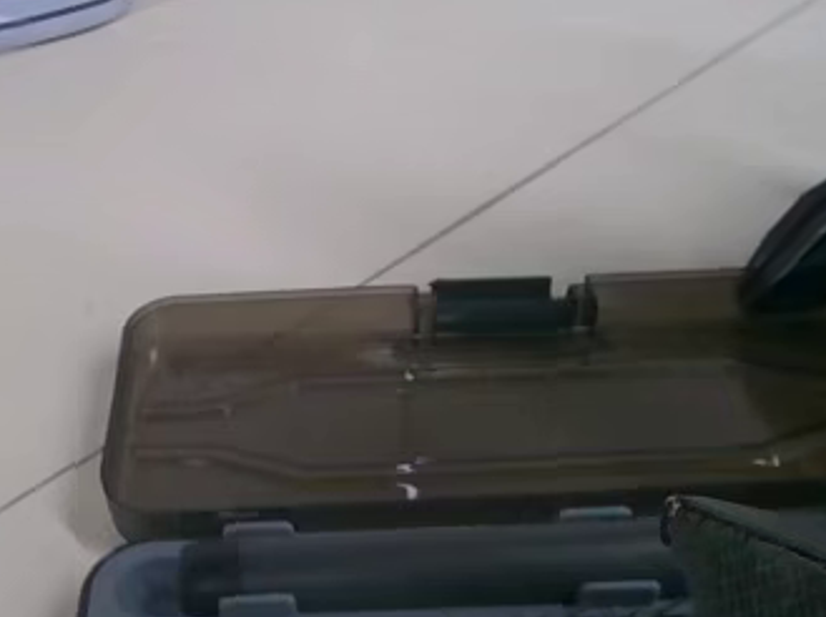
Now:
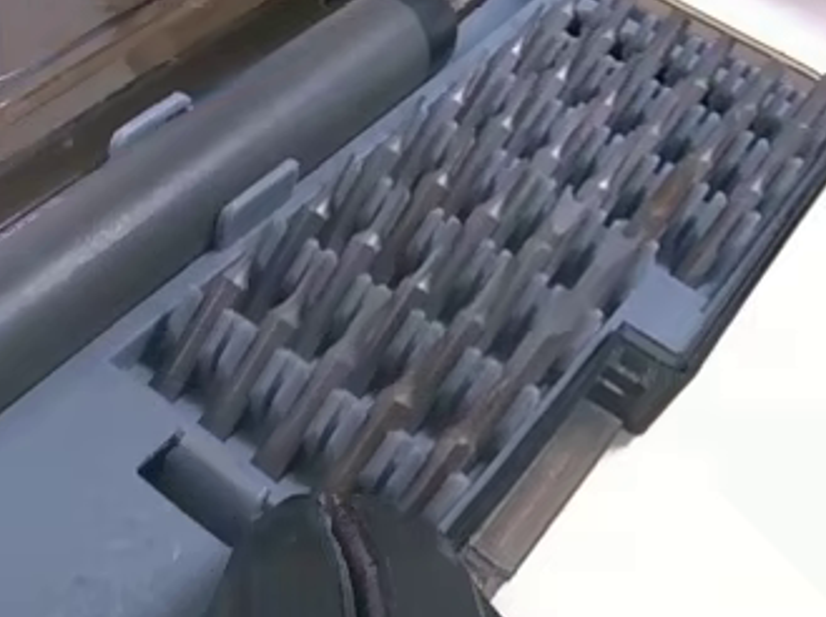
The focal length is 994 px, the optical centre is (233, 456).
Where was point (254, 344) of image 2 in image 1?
moved
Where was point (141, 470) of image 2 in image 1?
moved
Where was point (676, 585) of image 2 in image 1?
out of view
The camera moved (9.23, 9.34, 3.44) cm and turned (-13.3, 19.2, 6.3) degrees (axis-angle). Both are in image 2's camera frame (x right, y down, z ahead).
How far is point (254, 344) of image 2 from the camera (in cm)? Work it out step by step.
Match in image 1: it moved, so can't triangulate
Estimated depth ≈ 12.8 cm
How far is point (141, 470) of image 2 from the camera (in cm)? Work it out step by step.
Match in image 1: it moved, so can't triangulate
Estimated depth ≈ 12.0 cm
